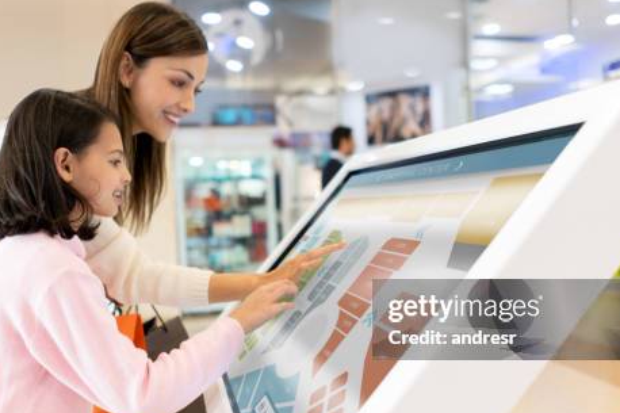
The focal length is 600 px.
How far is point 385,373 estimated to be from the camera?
1.62ft

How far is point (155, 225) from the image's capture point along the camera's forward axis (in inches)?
201

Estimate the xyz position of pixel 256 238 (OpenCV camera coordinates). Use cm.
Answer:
(-50, 31, 555)

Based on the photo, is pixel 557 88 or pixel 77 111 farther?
pixel 557 88

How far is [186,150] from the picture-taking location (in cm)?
523

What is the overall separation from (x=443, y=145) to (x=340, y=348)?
0.90 feet

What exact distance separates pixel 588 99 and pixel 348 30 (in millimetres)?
5206

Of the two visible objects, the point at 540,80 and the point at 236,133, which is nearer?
the point at 236,133

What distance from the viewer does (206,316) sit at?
5.29m

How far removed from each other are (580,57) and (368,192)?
6.86m

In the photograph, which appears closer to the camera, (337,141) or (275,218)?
(337,141)

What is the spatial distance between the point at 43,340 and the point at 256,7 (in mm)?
5003

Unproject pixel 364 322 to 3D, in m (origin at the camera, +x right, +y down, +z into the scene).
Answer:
(0.06, 0.12, 0.61)

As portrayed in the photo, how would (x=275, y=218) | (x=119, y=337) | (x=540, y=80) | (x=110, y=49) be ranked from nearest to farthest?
1. (x=119, y=337)
2. (x=110, y=49)
3. (x=275, y=218)
4. (x=540, y=80)

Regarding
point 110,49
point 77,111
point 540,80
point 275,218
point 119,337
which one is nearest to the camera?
point 119,337

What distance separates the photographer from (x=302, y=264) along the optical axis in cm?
86

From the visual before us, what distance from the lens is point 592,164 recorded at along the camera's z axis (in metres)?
0.42

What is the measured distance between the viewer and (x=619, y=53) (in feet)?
22.0

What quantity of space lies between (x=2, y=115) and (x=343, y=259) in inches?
196

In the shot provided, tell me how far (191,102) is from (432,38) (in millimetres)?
4974

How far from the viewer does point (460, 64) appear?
224 inches

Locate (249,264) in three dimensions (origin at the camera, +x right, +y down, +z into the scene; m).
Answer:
(-0.56, 0.55, 5.55)

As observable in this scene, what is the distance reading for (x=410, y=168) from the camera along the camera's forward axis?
0.80m
